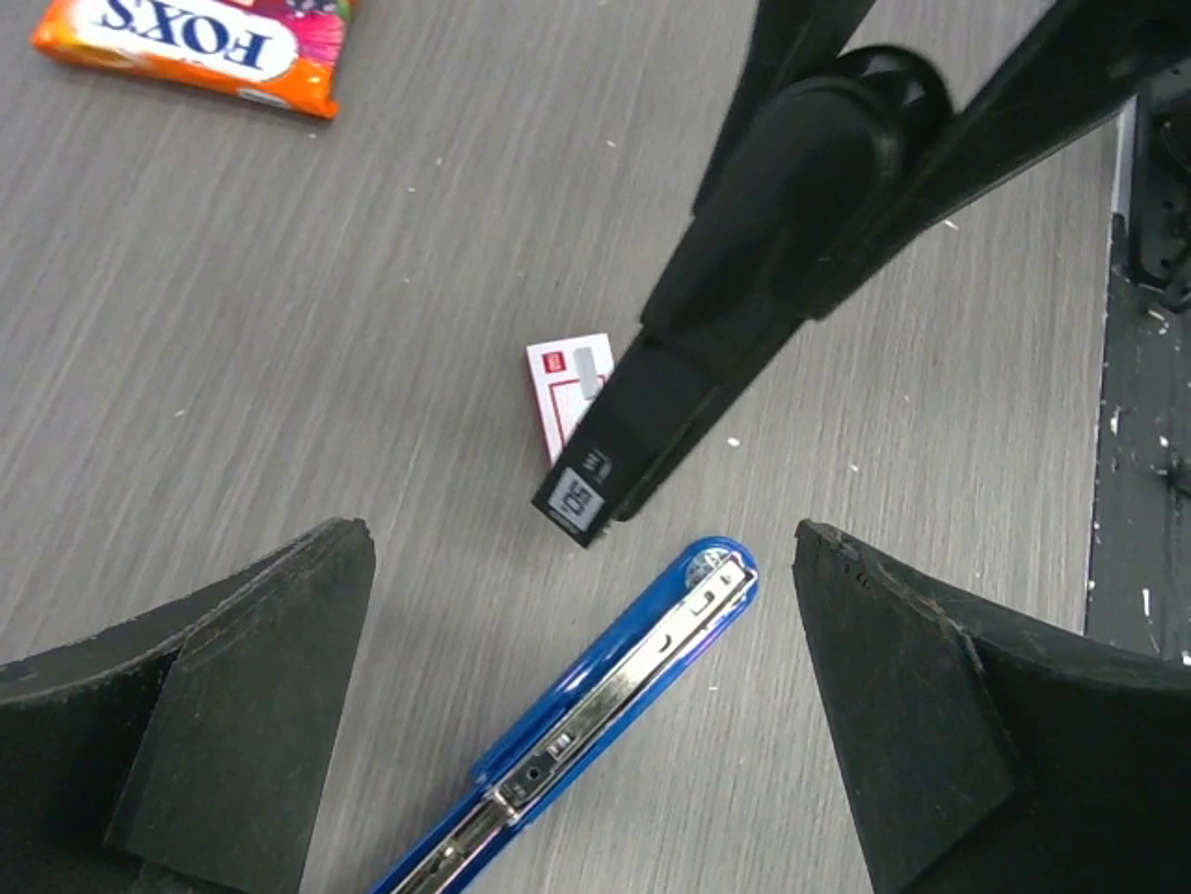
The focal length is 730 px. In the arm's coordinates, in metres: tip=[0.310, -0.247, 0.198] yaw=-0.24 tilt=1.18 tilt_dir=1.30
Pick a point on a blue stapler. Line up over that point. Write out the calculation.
Blue stapler: at (700, 595)
Where the gripper would land: (548, 614)
Offset right in the image ≈ 0.062 m
Offset up in the image ≈ 0.007 m
Image right, in the arm's axes = (cos(yaw), sin(yaw)) = (cos(-0.24), sin(-0.24)) = (0.971, -0.238)
Image up, in the arm's axes = (-sin(yaw), cos(yaw)) = (0.238, 0.971)
Move = offset right × image right + offset up × image up = 0.062 × (0.971, -0.238) + 0.007 × (0.238, 0.971) = (0.062, -0.008) m
Goal = tip + move = (0.310, -0.247) + (0.062, -0.008) = (0.372, -0.255) m
Distance to move = √(0.062² + (-0.008)²) = 0.063 m
Already lined up (within 0.02 m)? 0.063 ≥ 0.02, so no
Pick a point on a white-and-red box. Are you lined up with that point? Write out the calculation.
White-and-red box: at (572, 367)
Where the gripper would land: (548, 614)
Offset right in the image ≈ 0.009 m
Offset up in the image ≈ 0.111 m
Image right, in the arm's axes = (cos(yaw), sin(yaw)) = (cos(-0.24), sin(-0.24)) = (0.971, -0.238)
Image up, in the arm's axes = (-sin(yaw), cos(yaw)) = (0.238, 0.971)
Move = offset right × image right + offset up × image up = 0.009 × (0.971, -0.238) + 0.111 × (0.238, 0.971) = (0.035, 0.106) m
Goal = tip + move = (0.310, -0.247) + (0.035, 0.106) = (0.345, -0.141) m
Distance to move = √(0.035² + 0.106²) = 0.112 m
Lined up (within 0.02 m)? 0.112 ≥ 0.02, so no
